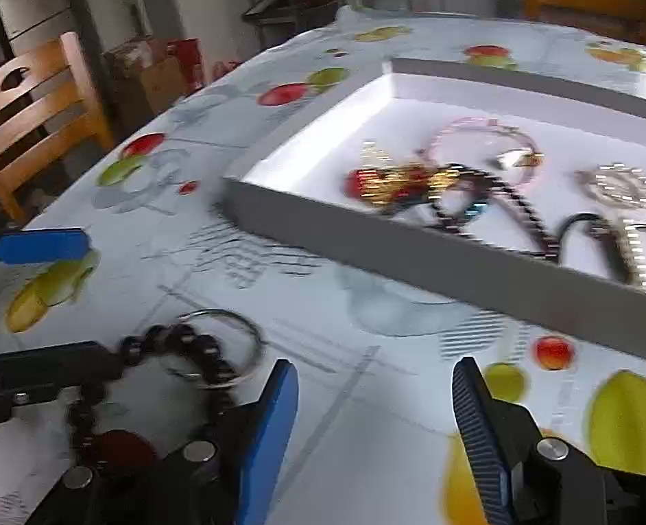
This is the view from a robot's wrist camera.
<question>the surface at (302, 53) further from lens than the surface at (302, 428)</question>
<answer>yep</answer>
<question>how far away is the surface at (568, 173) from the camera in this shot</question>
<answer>0.219 metres</answer>
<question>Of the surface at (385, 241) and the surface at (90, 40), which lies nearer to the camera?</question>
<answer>the surface at (385, 241)</answer>
